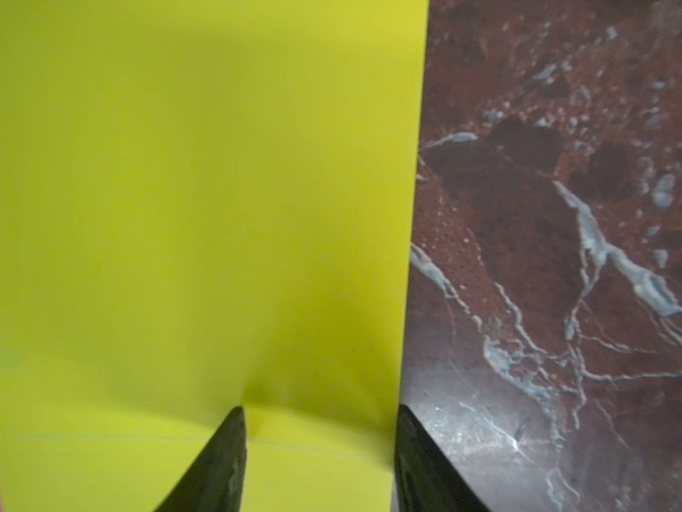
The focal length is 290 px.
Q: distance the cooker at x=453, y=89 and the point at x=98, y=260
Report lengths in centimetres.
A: Not found
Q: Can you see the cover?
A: Yes
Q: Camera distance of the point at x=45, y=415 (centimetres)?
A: Roughly 9.2 cm
